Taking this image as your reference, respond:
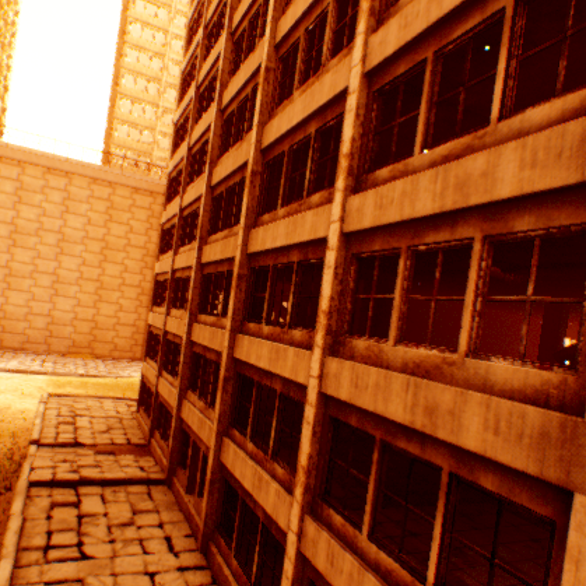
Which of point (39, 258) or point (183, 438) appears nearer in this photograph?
point (183, 438)

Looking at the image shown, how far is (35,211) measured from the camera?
134 ft

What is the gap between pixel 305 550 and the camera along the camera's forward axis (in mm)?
7994

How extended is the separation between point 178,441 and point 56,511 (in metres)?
4.88

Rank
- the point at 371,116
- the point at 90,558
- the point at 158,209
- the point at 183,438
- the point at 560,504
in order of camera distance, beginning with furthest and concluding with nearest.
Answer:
the point at 158,209 → the point at 183,438 → the point at 90,558 → the point at 371,116 → the point at 560,504

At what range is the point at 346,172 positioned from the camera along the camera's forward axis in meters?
8.68

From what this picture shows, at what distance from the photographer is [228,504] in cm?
1277

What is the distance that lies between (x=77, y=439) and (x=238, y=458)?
42.9ft

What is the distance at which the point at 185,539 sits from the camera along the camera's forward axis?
42.4 feet

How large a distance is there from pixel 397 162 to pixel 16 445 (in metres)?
20.9

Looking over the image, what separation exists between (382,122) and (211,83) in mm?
12530

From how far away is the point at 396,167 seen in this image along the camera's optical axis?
25.2 feet

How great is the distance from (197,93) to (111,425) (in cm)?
1788

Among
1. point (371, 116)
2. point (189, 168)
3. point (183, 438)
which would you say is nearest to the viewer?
point (371, 116)

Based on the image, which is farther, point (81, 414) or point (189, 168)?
point (81, 414)

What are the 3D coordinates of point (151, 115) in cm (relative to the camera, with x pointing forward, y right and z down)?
(5482, -1742, -2141)

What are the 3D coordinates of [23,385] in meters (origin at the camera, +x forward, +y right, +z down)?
(28.29, -18.10, 6.21)

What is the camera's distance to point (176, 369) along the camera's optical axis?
19.0m

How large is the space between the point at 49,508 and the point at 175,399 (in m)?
5.67

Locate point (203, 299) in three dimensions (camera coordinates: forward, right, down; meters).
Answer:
(17.27, -3.56, 0.32)

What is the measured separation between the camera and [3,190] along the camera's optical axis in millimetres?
39536

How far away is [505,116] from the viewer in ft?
19.7

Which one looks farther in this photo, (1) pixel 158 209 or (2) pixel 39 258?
(1) pixel 158 209
